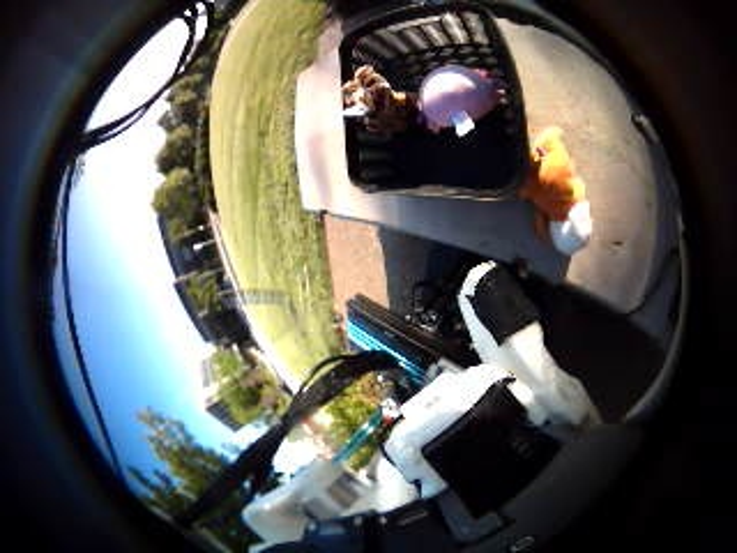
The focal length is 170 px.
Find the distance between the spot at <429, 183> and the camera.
33.5 cm
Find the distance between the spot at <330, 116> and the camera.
41.2 cm
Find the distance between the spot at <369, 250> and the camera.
128.9 cm
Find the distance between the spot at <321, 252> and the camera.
174.3 cm
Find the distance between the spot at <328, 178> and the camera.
53.4 cm
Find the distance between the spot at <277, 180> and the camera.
181.6 cm
